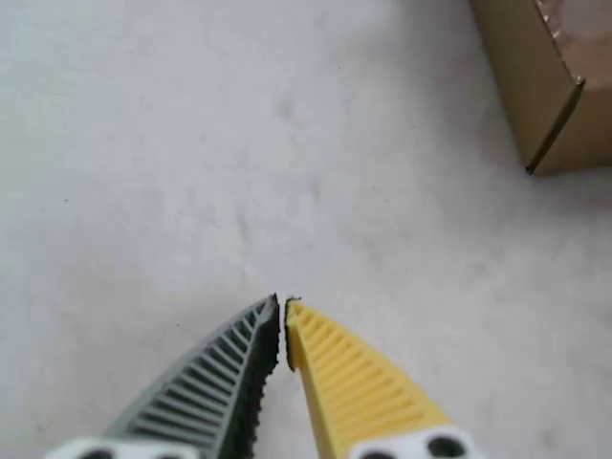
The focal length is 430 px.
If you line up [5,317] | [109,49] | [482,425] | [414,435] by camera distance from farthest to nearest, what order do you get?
[109,49]
[5,317]
[482,425]
[414,435]

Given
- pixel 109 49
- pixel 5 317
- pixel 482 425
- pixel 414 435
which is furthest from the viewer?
pixel 109 49

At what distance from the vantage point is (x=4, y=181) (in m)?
0.23

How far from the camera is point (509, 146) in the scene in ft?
0.60

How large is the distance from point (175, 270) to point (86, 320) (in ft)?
0.14

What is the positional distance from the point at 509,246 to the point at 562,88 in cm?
5.9

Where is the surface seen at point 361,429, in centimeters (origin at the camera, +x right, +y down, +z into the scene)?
(1.1, 3.9, 8.5)

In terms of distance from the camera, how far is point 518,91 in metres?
0.17

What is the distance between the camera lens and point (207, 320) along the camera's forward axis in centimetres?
17.9

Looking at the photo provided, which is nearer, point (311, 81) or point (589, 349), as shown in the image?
point (589, 349)

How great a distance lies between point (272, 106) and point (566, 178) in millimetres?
135

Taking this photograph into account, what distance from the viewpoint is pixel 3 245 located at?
215mm

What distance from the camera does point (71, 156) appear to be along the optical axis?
23.0 cm

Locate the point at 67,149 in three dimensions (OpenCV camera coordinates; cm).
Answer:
(-12.9, -4.4, 23.3)

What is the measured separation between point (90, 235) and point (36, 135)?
8.0 cm

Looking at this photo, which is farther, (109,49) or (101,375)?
(109,49)

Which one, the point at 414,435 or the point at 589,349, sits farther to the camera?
the point at 589,349

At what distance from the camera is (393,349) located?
161mm

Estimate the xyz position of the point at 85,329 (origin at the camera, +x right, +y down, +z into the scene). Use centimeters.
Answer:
(-9.6, 4.3, 18.8)

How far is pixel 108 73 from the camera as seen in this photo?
25.0 cm

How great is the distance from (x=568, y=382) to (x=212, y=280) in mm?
138

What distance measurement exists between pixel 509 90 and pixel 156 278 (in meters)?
0.17

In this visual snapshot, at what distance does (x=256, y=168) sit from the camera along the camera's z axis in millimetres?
204
